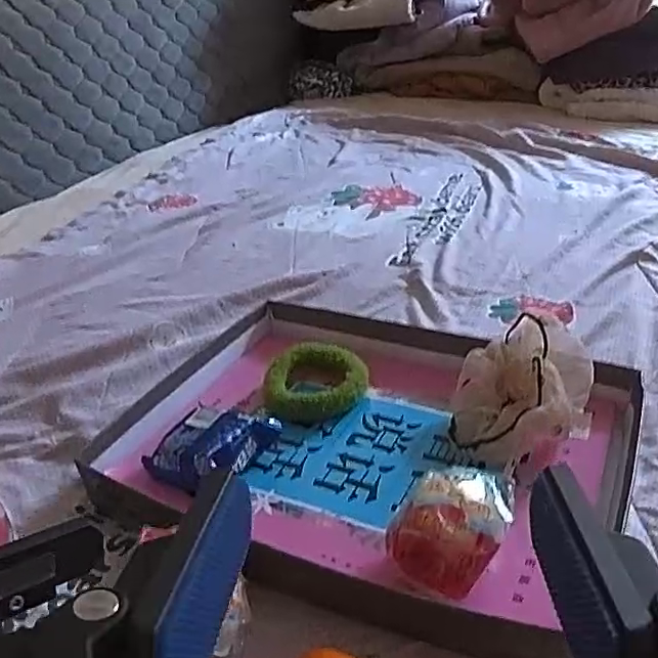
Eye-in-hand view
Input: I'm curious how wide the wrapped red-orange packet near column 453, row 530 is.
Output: Somewhere near 5.0 cm.
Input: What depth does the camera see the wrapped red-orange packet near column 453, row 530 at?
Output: Depth: 27.4 cm.
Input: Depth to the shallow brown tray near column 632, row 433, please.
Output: Maybe 37.1 cm.
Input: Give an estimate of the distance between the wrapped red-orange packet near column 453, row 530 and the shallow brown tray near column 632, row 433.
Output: Around 15.8 cm.
